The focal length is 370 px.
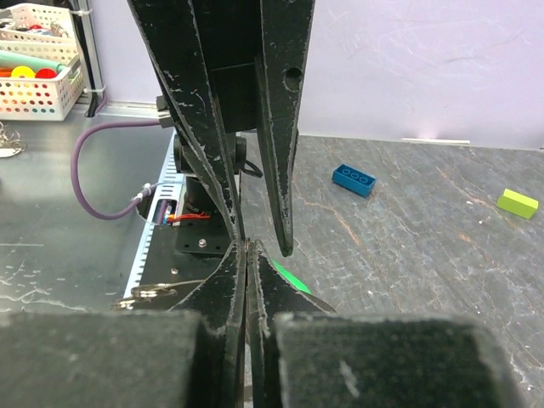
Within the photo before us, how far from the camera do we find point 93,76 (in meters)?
0.70

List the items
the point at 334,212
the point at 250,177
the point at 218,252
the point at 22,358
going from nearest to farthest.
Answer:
1. the point at 22,358
2. the point at 218,252
3. the point at 334,212
4. the point at 250,177

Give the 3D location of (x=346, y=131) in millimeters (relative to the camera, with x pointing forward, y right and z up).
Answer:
(830, 165, 162)

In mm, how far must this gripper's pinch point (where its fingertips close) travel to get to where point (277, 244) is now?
354

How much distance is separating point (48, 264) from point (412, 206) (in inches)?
20.80

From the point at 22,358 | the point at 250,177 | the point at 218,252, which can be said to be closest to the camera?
the point at 22,358

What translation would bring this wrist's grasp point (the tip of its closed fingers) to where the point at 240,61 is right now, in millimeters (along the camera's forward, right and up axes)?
(1, -3, 75)

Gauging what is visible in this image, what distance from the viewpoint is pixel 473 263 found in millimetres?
520

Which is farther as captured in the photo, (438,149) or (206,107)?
(438,149)

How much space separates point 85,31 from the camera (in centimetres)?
64.0

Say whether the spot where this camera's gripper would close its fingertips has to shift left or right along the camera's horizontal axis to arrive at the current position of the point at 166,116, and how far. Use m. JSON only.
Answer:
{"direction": "left", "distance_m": 0.050}

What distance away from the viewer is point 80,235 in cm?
46.7

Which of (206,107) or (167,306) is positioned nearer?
(206,107)

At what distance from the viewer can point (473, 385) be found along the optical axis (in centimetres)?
3.1

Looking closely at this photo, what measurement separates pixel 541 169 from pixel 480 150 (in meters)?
0.11

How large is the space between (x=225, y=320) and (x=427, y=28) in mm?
775

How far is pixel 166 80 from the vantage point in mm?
142

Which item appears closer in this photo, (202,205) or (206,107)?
(206,107)

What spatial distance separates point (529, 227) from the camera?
594 mm

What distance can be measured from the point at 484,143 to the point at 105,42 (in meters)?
0.84

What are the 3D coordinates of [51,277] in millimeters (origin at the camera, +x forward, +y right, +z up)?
(413, -258, -86)

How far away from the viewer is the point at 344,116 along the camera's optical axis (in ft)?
2.65

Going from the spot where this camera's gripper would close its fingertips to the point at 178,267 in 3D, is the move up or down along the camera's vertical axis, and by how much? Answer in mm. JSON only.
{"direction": "down", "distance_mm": 60}

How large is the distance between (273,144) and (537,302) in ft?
1.60

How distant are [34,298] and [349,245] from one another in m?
0.40

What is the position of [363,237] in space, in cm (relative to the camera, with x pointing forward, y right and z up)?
(53.3, 13.0, -4.8)

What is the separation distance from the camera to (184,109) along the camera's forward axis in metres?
0.15
